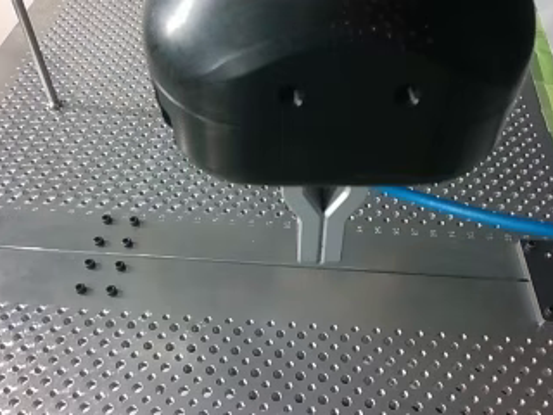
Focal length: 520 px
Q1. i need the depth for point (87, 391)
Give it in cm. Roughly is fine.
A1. ~45 centimeters

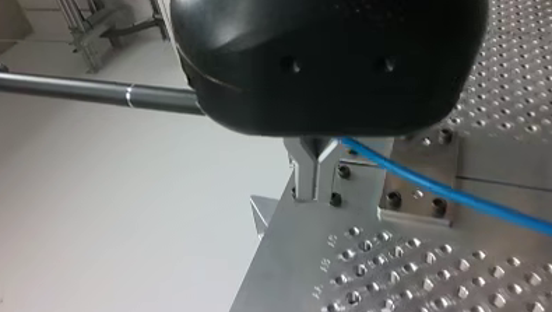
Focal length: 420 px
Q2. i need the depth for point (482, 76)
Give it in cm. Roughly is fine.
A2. ~42 centimeters

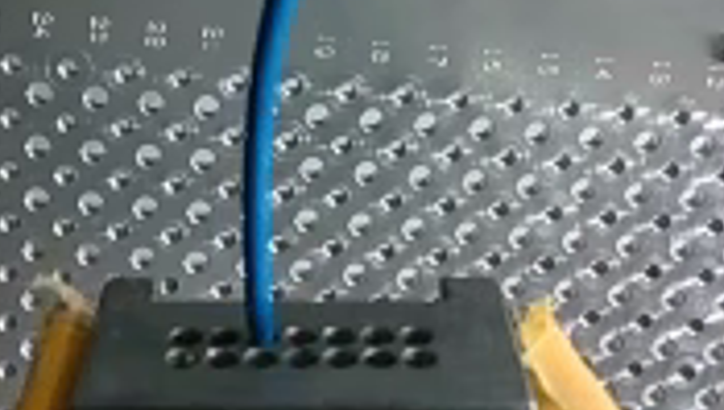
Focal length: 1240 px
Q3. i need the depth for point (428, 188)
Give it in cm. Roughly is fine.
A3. ~46 centimeters

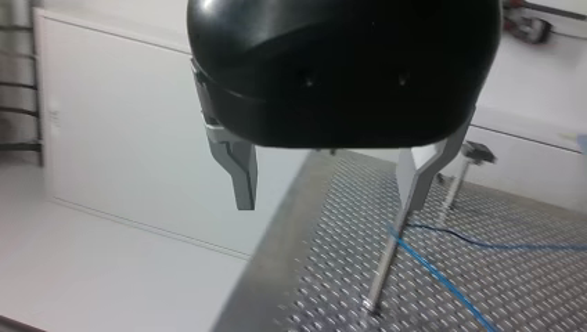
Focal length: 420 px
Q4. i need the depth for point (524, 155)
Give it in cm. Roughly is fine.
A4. ~122 centimeters

